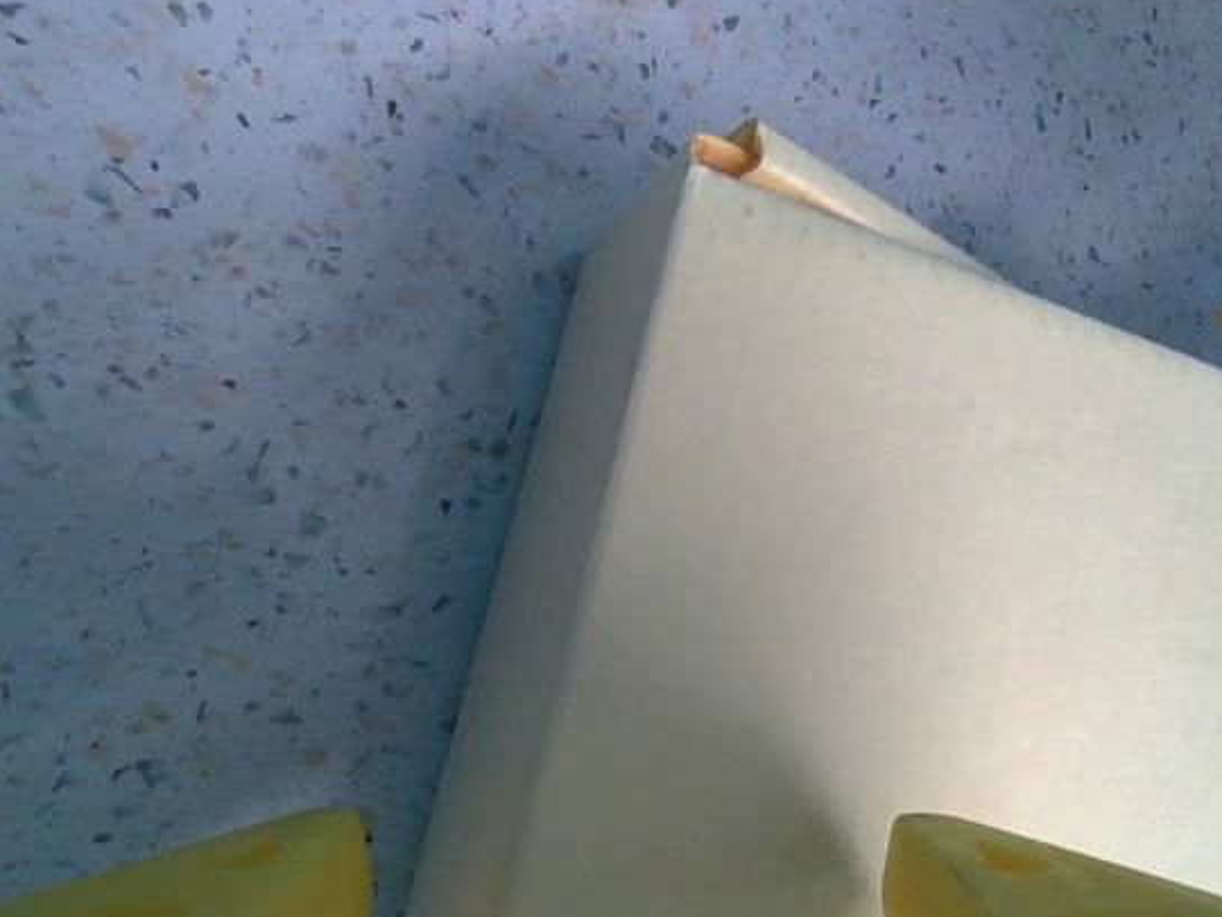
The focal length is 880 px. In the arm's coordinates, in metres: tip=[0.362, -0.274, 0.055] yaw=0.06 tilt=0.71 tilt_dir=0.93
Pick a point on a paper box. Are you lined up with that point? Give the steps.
Paper box: pixel (908, 512)
Where the gripper would land if lowered straight down: (625, 856)
Offset right in the picture ≈ 0.035 m
Offset up in the picture ≈ 0.037 m
Picture right, in the arm's axes = (cos(yaw), sin(yaw)) = (cos(0.06), sin(0.06)) = (0.998, 0.060)
Picture up, in the arm's axes = (-sin(yaw), cos(yaw)) = (-0.060, 0.998)
Move = offset right · picture right + offset up · picture up = 0.035 · (0.998, 0.060) + 0.037 · (-0.060, 0.998) = (0.033, 0.039) m
New position = tip + move = (0.362, -0.274) + (0.033, 0.039) = (0.395, -0.235) m
Distance to move = √(0.033² + 0.039²) = 0.051 m
Lined up (within 0.02 m)? 0.051 ≥ 0.02, so no
